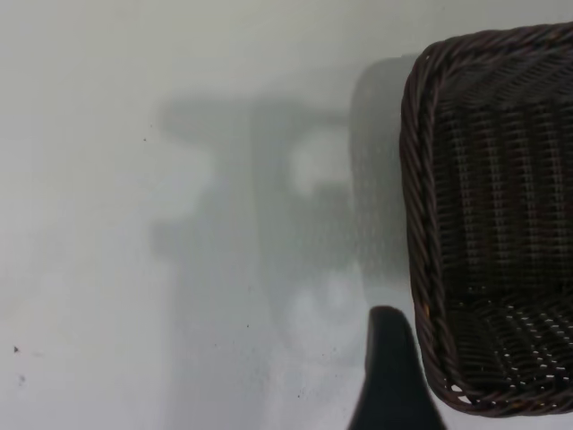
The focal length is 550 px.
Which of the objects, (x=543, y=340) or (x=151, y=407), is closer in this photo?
(x=543, y=340)

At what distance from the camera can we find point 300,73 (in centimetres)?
37.2

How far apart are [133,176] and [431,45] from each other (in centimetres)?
20.7

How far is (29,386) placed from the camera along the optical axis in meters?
0.37

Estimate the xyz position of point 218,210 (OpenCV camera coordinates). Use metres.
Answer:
(-0.050, -0.008, 0.375)

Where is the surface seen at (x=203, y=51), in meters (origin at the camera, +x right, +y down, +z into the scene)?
(-0.059, -0.113, 0.365)

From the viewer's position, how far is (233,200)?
37.5cm

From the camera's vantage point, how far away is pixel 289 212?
37.9 centimetres

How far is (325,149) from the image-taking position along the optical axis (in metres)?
0.38

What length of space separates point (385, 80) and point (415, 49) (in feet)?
0.10

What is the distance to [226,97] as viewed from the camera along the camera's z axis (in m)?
0.37

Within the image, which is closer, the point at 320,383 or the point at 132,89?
the point at 132,89

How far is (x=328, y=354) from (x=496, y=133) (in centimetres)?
19.0

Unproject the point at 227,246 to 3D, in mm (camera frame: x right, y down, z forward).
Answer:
(-45, 17, 377)

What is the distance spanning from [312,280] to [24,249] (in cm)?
19.4

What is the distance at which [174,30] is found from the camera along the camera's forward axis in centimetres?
36.2

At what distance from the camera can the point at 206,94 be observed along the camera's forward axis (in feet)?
1.21

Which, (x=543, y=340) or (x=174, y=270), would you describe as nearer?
(x=543, y=340)

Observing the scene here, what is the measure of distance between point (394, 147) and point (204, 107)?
0.13 m

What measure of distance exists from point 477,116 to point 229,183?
173 millimetres

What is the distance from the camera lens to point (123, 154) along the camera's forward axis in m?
0.37
